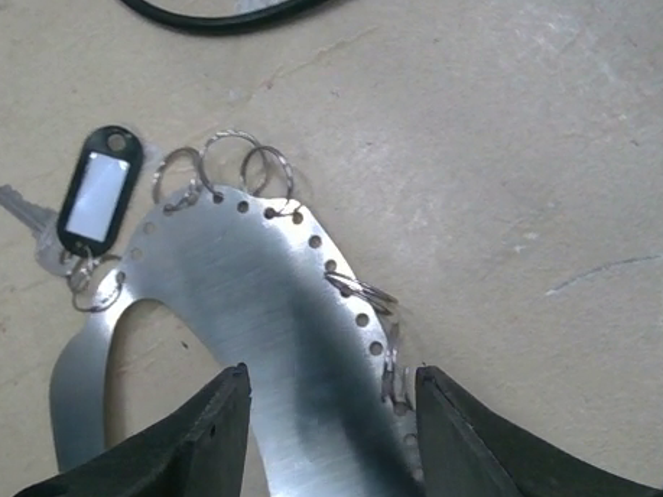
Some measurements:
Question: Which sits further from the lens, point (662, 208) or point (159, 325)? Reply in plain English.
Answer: Point (159, 325) is farther.

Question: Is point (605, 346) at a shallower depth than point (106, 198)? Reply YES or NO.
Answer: YES

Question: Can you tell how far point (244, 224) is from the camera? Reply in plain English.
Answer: 8.2 inches, roughly.

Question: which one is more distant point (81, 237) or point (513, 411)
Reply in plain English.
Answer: Point (81, 237) is the more distant one.

